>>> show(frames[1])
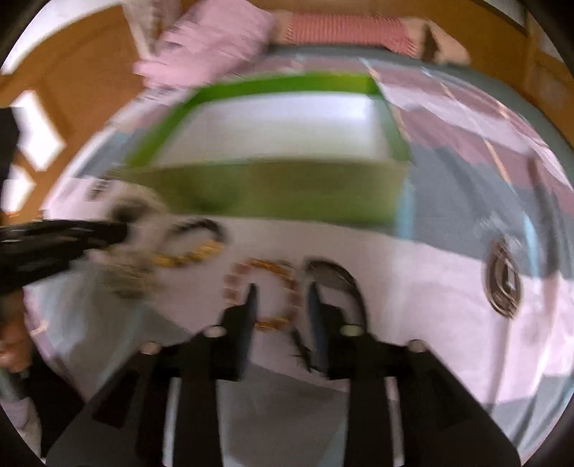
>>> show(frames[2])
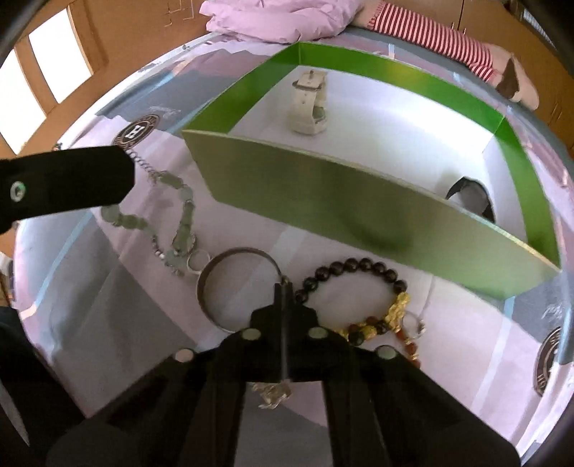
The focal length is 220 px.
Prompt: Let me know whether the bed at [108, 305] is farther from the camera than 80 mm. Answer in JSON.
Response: {"result": true}

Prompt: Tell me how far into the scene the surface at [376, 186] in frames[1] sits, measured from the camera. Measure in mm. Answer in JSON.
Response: {"result_mm": 140}

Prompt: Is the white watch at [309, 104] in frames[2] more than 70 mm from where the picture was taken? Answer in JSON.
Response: {"result": true}

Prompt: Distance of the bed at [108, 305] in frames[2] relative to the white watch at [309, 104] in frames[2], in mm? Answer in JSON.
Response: {"result_mm": 226}

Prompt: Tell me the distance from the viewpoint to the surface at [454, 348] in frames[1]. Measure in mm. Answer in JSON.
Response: {"result_mm": 111}

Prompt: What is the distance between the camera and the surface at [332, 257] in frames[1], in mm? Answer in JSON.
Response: {"result_mm": 169}

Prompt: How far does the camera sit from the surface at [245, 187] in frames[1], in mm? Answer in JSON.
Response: {"result_mm": 164}

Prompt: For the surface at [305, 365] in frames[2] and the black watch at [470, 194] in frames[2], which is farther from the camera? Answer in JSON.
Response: {"result": "black watch at [470, 194] in frames[2]"}

